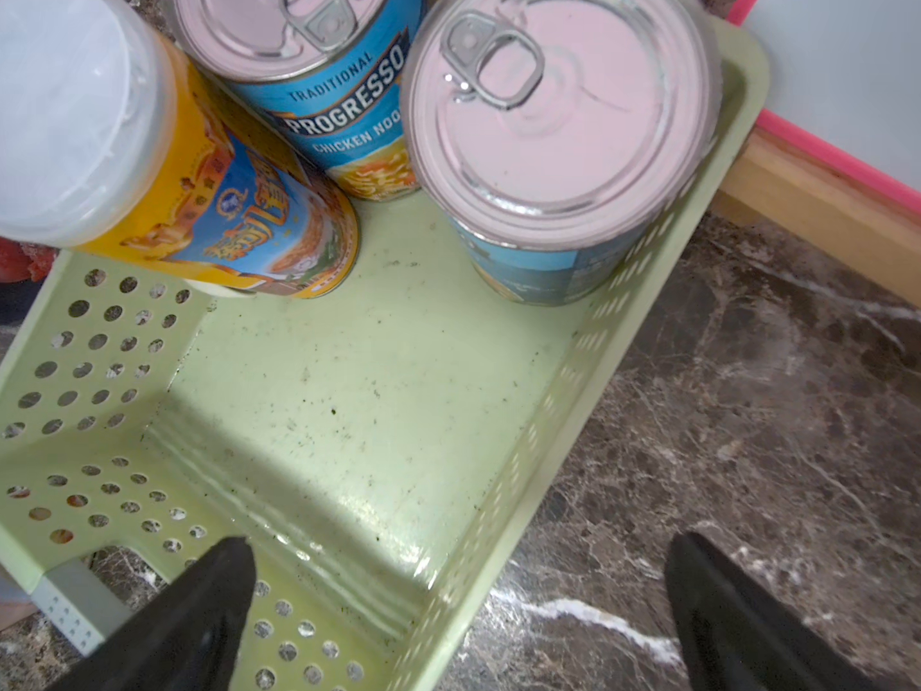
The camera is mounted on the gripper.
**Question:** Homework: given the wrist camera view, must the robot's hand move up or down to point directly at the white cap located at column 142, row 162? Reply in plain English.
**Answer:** It has to go up to point at the white cap located at column 142, row 162.

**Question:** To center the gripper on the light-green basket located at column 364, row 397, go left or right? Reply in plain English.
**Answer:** Confirmed: left.

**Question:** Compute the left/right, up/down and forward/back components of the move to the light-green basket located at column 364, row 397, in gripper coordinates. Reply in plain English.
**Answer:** In the tool frame, the offset from the fingertips to the light-green basket located at column 364, row 397 is 5 cm to the left, 6 cm down and 13 cm forward.

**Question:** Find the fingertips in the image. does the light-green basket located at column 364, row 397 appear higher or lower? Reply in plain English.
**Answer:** In the image, the light-green basket located at column 364, row 397 appears higher than the fingertips.

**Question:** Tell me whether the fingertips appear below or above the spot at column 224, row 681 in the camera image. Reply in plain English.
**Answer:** The fingertips appear above the spot at column 224, row 681 in the camera image.

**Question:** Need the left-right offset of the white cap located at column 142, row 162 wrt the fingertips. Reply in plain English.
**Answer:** It's 8 cm to the left.

